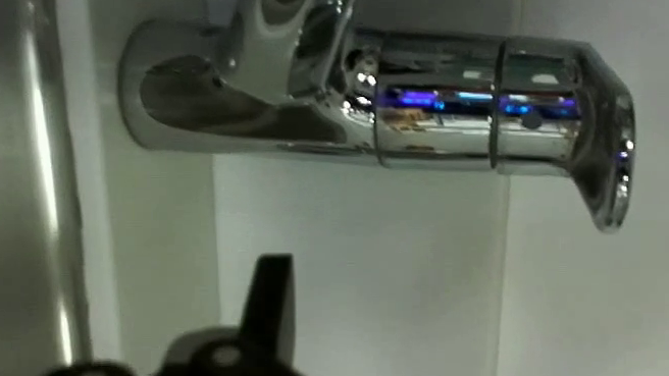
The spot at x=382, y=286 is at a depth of 412 mm.
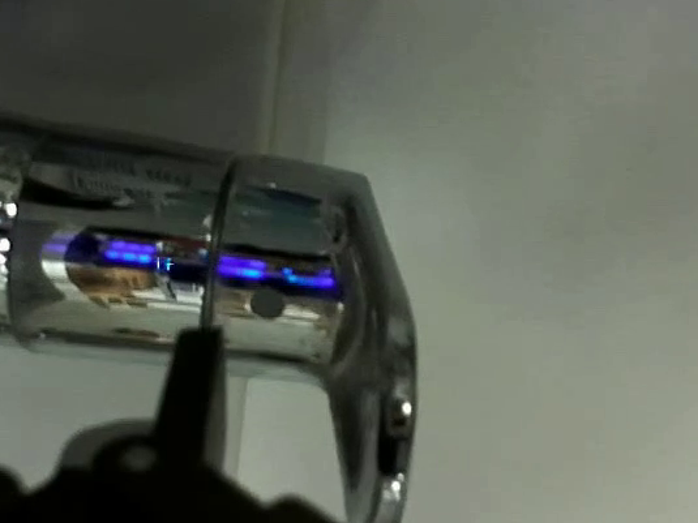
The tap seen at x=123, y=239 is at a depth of 217 mm.
